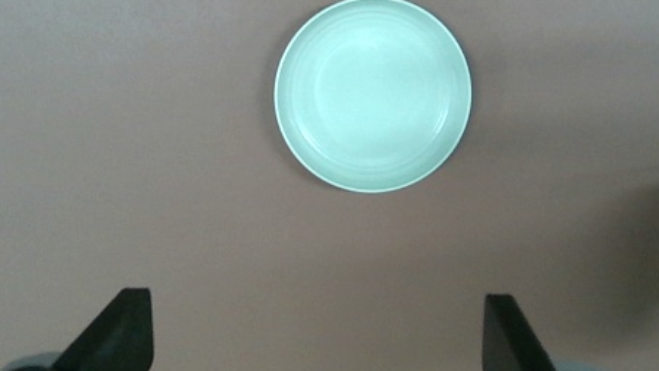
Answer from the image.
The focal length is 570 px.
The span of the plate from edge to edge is 18.6cm.
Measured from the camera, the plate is 54.7cm away.
